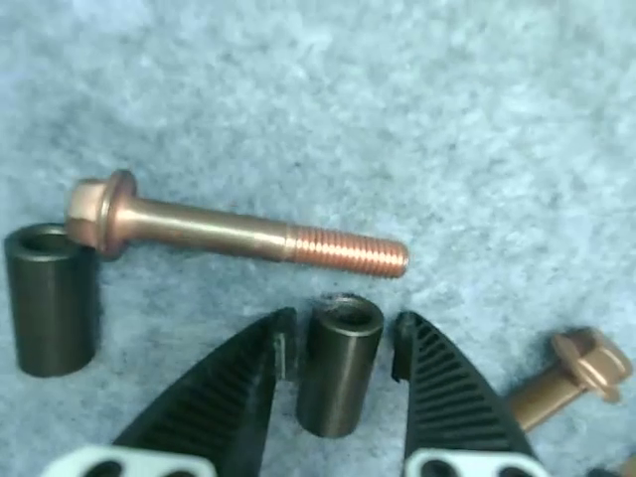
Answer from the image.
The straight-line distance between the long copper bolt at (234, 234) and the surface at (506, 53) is 3 inches.
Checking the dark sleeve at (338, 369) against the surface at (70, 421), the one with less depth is the dark sleeve at (338, 369).
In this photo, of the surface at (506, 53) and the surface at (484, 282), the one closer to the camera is the surface at (506, 53).
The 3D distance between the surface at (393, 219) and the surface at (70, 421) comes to 5 inches.
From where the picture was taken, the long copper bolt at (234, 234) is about 4 inches away.
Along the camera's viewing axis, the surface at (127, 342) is 5 inches out.
